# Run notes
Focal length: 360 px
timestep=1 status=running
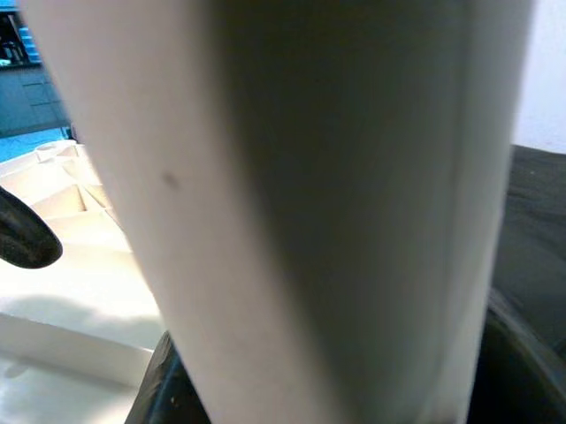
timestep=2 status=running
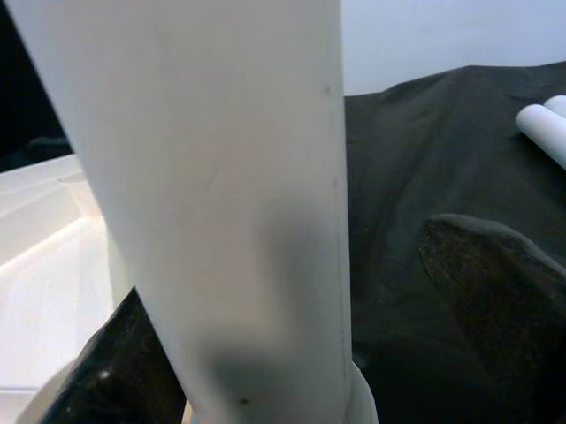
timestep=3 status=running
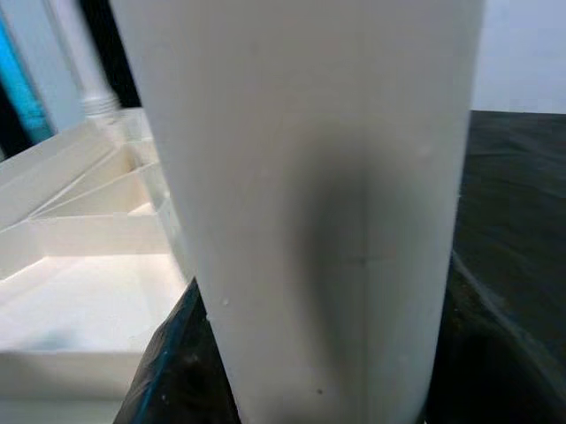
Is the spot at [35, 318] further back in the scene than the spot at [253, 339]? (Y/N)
Y

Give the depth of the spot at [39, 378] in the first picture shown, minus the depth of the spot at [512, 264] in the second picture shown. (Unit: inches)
4.9in

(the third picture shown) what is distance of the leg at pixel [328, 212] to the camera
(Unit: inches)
2.1in

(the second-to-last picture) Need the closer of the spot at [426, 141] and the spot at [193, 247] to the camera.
The spot at [193, 247]

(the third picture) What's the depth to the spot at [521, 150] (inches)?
17.2in

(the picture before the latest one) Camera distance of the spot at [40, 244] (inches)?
11.5in

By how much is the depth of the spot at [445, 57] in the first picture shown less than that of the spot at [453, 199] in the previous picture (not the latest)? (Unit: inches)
10.4in

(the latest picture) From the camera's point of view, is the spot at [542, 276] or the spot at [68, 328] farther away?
The spot at [542, 276]

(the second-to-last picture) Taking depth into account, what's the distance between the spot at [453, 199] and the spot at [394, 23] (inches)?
9.8in

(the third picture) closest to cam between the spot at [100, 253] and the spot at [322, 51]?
The spot at [322, 51]

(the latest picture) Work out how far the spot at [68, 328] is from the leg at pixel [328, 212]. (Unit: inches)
8.6in

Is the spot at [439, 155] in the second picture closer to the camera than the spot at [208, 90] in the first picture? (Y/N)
N

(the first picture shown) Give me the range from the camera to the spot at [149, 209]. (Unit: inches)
1.6in

